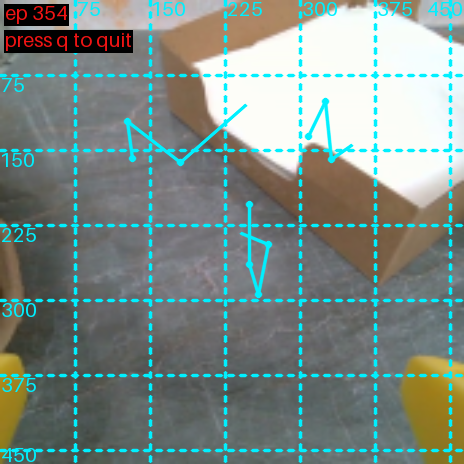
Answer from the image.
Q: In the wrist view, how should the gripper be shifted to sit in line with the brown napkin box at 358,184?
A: 2.4 inches to the right and 0.8 inches up
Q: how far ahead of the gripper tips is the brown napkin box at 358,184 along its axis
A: 3.4 inches
